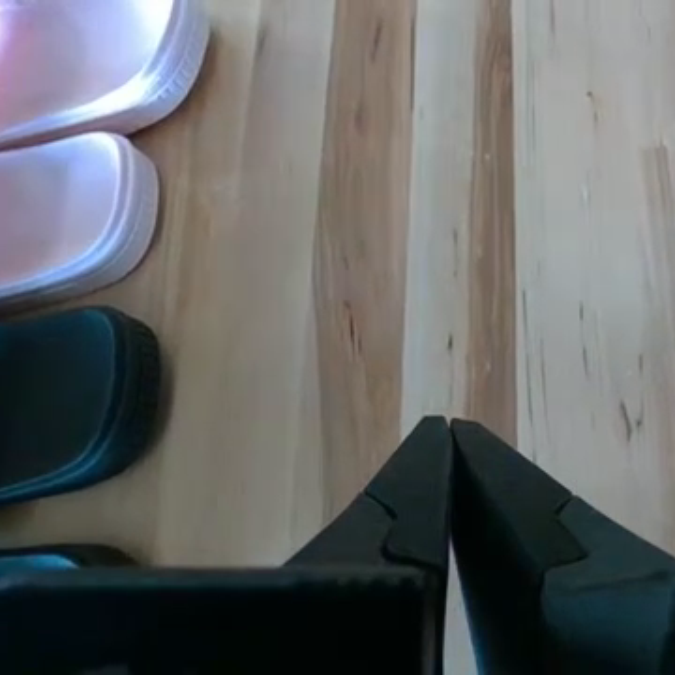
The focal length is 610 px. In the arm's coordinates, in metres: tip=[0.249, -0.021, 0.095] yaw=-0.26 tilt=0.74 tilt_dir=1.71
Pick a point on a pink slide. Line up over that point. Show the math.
Pink slide: at (4, 74)
Going straight down, the gripper lands at: (542, 493)
Error right in the picture: about -0.272 m
Error up in the picture: about 0.232 m
Picture right, in the arm's axes = (cos(yaw), sin(yaw)) = (cos(-0.26), sin(-0.26)) = (0.966, -0.257)
Picture up, in the arm's axes = (-sin(yaw), cos(yaw)) = (0.257, 0.966)
Move = error right * picture right + error up * picture up = -0.272 * (0.966, -0.257) + 0.232 * (0.257, 0.966) = (-0.203, 0.294) m
Goal = tip + move = (0.249, -0.021) + (-0.203, 0.294) = (0.046, 0.273) m
Length of the move = sqrt((-0.203)^2 + 0.294^2) = 0.357 m
Lined up before moving (within 0.02 m)? 0.357 >= 0.02, so no
